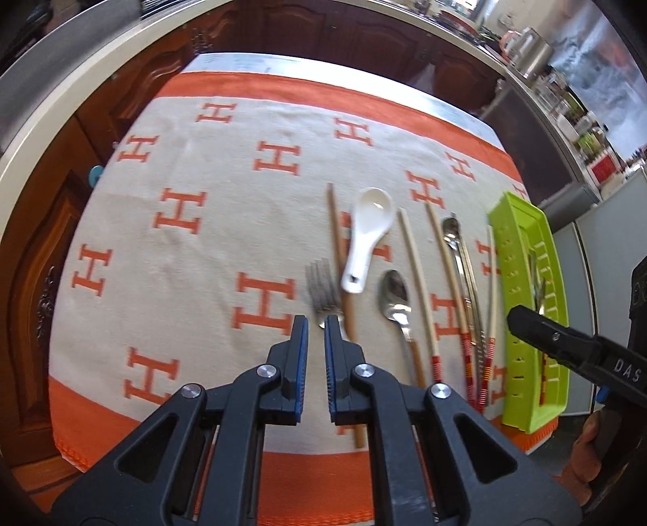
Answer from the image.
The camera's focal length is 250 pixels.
Of pixel 443,157 and pixel 190,199, the more remote from the camera is pixel 443,157.
The direct distance between pixel 162,275 and pixel 190,199 works out to 7.6 centimeters.
When pixel 472,172 and pixel 171,306 are compared by camera distance, the farther is pixel 472,172.
